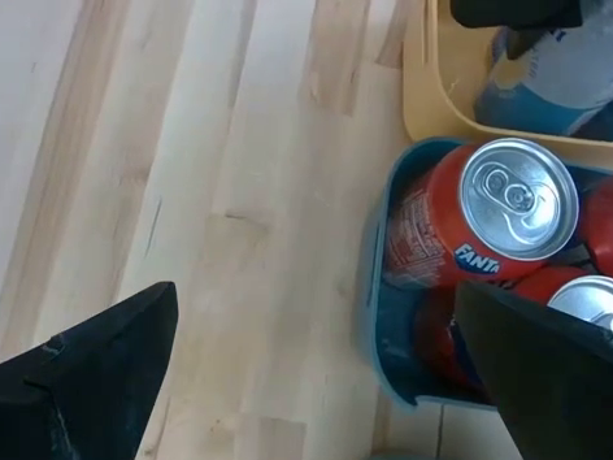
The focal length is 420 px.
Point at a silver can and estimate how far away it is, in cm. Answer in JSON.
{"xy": [518, 194], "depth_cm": 17.8}
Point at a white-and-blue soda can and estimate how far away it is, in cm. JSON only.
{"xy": [551, 89], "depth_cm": 22.9}
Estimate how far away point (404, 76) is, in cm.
30.7
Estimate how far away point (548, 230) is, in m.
0.177
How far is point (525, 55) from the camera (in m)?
0.230
